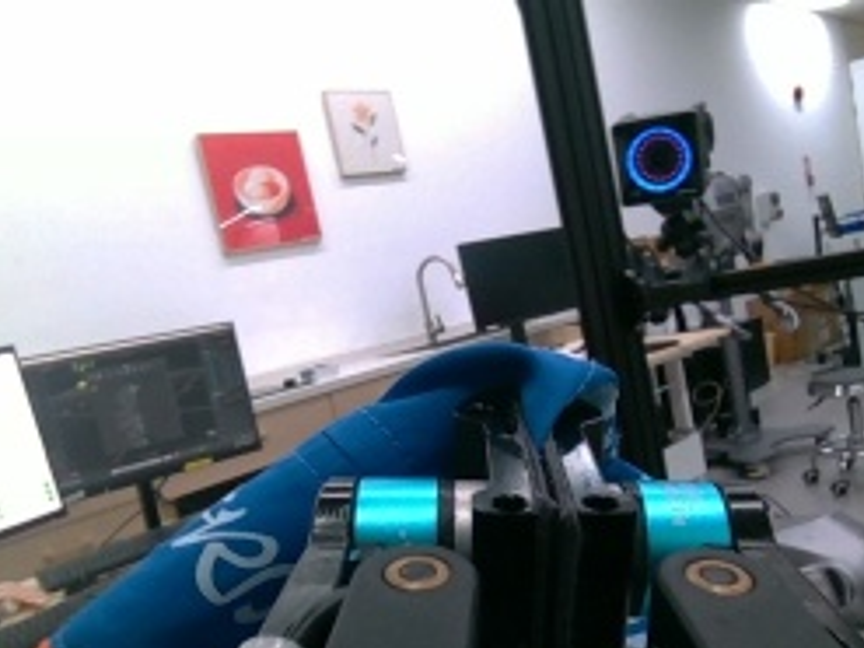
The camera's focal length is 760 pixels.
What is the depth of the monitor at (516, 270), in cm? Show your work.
Real size ≈ 35.2 cm
Opposite edges: (510, 235), (526, 321)
Size in the image = √((526 − 510)² + (321 − 235)²) = 87 px
Depth = focal length × real size / size in the image = 760 × 35.2 / 87 = 307.5 cm
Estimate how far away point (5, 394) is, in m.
1.467
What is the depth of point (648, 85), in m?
4.591
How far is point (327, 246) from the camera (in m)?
3.408
